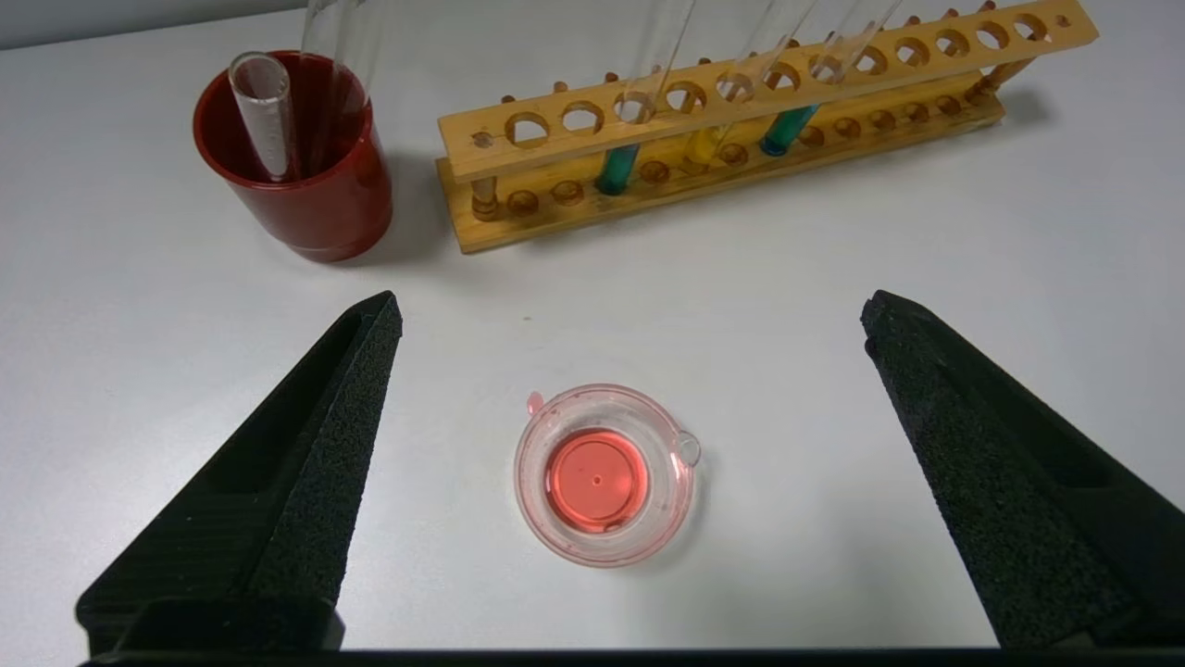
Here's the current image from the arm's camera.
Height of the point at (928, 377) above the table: 247 millimetres.
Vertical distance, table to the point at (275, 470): 255 millimetres.
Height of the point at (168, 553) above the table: 263 millimetres.
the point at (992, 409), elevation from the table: 259 millimetres.
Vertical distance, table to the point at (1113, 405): 0 millimetres.
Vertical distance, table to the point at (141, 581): 264 millimetres.
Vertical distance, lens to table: 338 millimetres.
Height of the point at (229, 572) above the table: 265 millimetres.
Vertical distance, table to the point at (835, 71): 93 millimetres.
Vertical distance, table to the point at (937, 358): 251 millimetres.
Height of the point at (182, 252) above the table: 0 millimetres.
